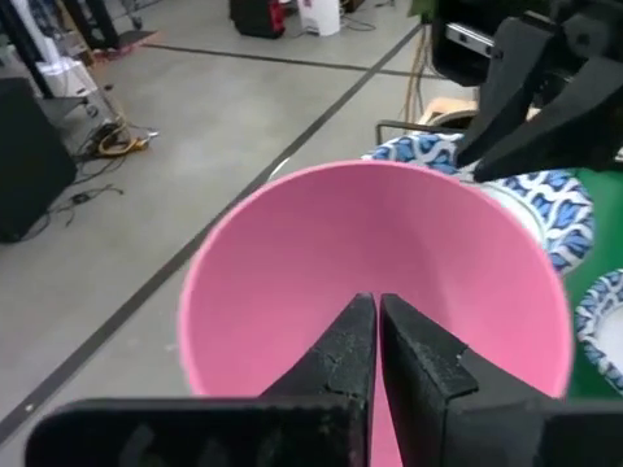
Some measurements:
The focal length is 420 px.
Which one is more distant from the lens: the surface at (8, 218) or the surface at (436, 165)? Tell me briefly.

Looks like the surface at (8, 218).

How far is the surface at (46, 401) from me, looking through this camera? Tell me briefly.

Its depth is about 135 centimeters.

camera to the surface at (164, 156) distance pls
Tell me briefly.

I'd estimate 240 centimeters.

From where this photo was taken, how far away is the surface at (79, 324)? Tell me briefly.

It's roughly 156 centimeters from the lens.

